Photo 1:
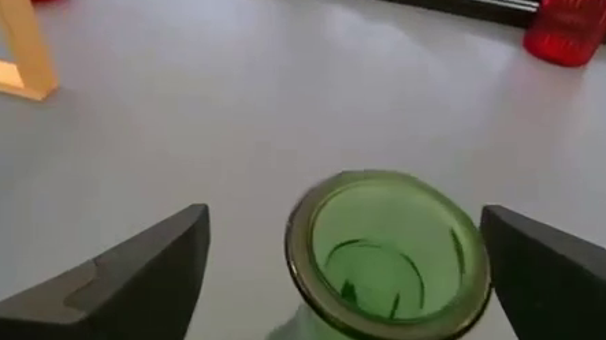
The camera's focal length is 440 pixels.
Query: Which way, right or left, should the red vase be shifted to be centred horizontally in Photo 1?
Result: left
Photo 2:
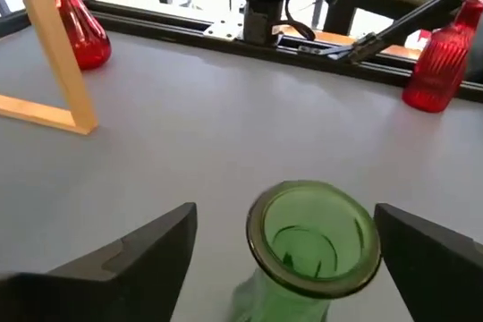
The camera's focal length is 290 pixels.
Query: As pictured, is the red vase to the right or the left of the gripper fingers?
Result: right
